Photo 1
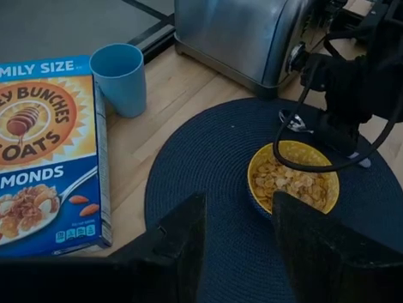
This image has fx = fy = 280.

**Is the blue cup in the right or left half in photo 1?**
Left.

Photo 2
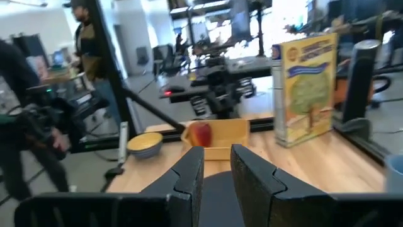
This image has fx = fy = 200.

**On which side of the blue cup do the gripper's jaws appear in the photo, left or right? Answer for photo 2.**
Left.

